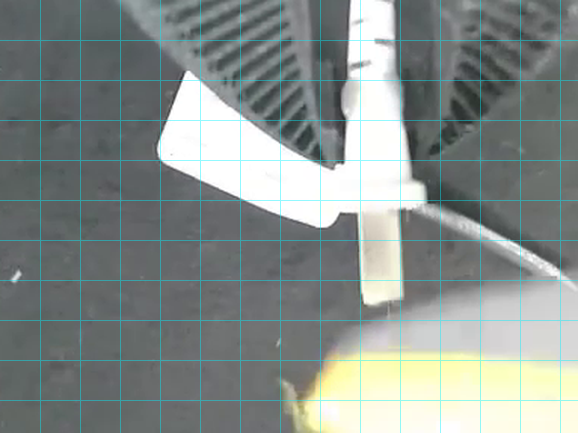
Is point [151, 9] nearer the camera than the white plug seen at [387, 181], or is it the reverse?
point [151, 9]
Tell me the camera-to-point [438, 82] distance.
10.4 cm
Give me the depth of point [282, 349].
20.8 cm
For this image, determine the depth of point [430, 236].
19.1 cm
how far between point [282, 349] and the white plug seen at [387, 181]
9.9 cm
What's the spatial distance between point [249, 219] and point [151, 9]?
10.7 cm
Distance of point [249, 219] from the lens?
19.4 cm
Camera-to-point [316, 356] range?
20.8 cm
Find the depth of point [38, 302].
21.1 cm
